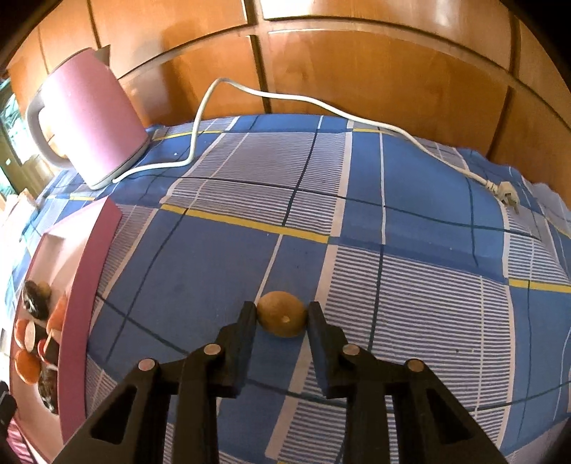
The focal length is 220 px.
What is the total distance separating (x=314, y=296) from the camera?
13.8 centimetres

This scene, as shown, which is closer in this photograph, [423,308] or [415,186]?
[423,308]

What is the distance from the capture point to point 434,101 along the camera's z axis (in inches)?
7.83

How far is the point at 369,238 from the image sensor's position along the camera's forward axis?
0.157 meters

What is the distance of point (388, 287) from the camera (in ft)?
0.440

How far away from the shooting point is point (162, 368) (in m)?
0.067

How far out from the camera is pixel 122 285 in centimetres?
15.3

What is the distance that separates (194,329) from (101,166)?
307mm

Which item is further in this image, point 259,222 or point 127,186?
point 127,186

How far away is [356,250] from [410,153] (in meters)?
0.135

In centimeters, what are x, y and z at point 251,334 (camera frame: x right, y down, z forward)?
(-1.3, 4.0, 9.7)

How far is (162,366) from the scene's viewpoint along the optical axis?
0.068m

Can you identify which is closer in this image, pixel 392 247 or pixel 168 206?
pixel 392 247

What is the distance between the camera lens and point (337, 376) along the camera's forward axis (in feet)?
0.216

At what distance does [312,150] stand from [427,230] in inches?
5.76

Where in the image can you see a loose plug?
[507,189]

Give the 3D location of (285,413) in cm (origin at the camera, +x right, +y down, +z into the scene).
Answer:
(0.3, 9.2, 9.8)

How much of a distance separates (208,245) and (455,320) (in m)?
0.195

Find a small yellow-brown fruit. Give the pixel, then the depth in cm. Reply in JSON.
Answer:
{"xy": [282, 318], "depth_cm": 11.0}
